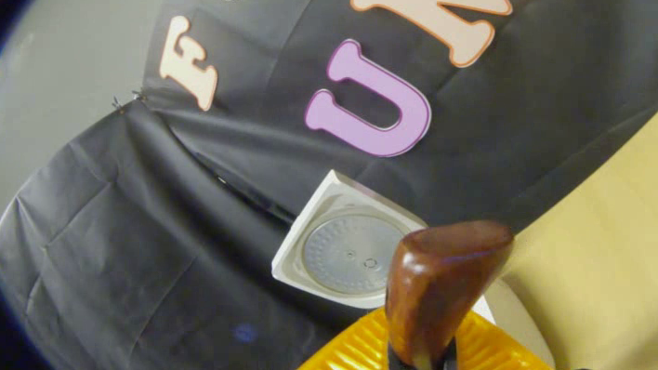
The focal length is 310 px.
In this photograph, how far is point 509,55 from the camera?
438mm

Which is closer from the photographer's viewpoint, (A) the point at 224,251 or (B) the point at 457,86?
(B) the point at 457,86

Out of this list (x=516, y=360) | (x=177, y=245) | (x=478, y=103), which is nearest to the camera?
(x=516, y=360)

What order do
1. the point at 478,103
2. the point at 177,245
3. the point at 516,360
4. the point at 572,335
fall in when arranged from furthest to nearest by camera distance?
the point at 177,245 → the point at 478,103 → the point at 572,335 → the point at 516,360

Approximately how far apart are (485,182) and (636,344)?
0.499 metres

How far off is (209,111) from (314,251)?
540mm

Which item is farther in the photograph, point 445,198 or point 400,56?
point 445,198

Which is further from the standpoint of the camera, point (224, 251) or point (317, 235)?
point (224, 251)

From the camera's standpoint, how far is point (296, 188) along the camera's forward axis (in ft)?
2.485

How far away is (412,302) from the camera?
0.244 ft

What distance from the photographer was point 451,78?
0.510 m

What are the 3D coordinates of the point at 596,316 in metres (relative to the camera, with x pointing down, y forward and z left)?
(0.218, 0.247, -0.342)

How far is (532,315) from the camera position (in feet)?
1.211

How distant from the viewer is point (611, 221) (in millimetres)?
311

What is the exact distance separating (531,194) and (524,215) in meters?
0.067

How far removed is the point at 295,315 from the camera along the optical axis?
3.071 ft

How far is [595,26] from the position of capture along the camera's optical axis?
31.3 centimetres

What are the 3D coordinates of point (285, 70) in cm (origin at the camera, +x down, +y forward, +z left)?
(-27.7, 61.1, 10.9)

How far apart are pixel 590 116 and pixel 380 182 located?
501mm

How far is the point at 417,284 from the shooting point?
0.070m

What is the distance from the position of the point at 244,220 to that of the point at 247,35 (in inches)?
22.94

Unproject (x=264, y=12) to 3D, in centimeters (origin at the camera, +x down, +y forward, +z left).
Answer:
(-42.7, 56.4, 18.2)

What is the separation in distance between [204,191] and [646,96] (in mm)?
1205
